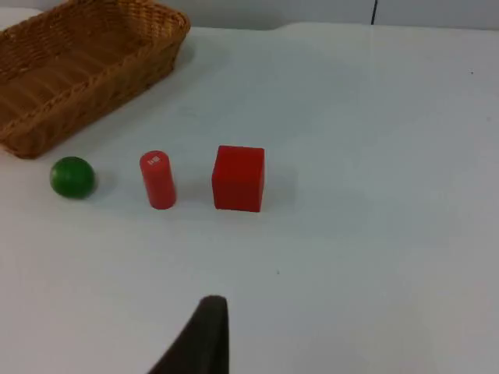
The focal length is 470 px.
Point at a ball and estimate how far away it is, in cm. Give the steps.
Pixel: (72, 178)
Edges: (73, 157), (73, 199)
Span in the image = 199 - 157 = 42 px
Physical span ≈ 4.4 cm
Distance = focal length * physical span / span in the image = 470 * 4.4 / 42 = 49.2 cm
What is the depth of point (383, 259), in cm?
45.2
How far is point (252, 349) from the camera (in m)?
0.398
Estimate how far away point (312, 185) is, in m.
0.516
